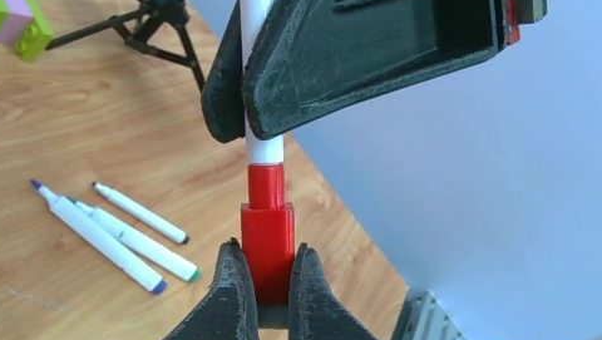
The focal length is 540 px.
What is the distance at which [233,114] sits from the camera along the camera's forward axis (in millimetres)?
132

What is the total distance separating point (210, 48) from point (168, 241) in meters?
0.331

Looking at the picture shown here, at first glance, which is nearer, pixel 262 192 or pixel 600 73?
pixel 262 192

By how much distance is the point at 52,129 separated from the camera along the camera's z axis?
38.9 cm

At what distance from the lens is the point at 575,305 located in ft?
2.286

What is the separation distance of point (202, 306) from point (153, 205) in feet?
1.127

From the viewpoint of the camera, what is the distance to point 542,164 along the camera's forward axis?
0.670m

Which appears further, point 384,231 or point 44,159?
point 384,231

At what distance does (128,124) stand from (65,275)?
0.555 feet

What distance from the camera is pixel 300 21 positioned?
12.3 centimetres

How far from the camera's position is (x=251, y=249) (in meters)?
0.128

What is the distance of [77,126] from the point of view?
411 mm

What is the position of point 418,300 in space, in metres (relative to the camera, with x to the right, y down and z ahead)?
(0.159, 0.179, 0.738)

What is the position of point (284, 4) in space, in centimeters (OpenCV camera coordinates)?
(-0.4, -3.7, 12.4)

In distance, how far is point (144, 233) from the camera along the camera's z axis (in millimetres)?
399

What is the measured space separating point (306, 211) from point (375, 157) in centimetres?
16.4

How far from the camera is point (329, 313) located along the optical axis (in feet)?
0.317

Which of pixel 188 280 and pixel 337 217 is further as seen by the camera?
pixel 337 217

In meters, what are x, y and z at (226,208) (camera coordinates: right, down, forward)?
(-0.069, 0.036, 0.498)

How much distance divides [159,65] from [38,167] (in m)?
0.225

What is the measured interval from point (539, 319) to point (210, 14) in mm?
606

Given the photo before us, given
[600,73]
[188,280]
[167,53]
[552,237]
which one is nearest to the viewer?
[188,280]

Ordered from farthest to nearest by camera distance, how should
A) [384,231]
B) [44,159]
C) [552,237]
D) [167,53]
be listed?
[384,231], [552,237], [167,53], [44,159]
